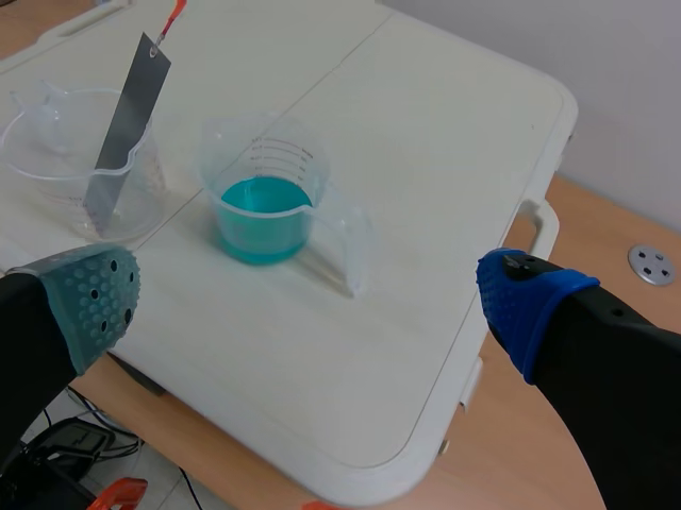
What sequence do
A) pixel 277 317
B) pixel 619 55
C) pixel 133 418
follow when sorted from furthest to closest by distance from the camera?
1. pixel 619 55
2. pixel 133 418
3. pixel 277 317

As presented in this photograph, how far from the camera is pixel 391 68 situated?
514 mm

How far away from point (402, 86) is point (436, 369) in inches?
13.33

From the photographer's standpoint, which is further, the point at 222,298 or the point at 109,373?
the point at 109,373

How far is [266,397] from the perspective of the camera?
11.61 inches

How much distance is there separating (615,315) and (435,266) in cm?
29.7

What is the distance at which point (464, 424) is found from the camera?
50.7 cm

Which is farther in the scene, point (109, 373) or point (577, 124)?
point (577, 124)

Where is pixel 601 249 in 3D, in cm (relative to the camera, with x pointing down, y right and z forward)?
(-0.5, 42.1, 68.1)

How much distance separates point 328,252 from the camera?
36.4 cm

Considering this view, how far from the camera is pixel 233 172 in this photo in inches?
13.39

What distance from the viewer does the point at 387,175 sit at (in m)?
0.421

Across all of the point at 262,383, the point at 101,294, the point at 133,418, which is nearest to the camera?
the point at 101,294

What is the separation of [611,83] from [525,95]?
20.0cm

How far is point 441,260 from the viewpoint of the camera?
1.239ft

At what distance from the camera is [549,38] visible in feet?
2.023

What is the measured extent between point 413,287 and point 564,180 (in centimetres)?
54.0

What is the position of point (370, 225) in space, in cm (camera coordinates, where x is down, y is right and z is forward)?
(-2.4, 2.2, 38.4)

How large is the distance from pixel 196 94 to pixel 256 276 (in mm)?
232

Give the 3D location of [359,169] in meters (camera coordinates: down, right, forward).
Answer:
(-0.083, 0.012, 0.420)

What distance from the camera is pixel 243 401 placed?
291 millimetres

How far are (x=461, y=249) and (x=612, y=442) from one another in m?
0.322

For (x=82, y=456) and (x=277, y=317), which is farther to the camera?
(x=82, y=456)
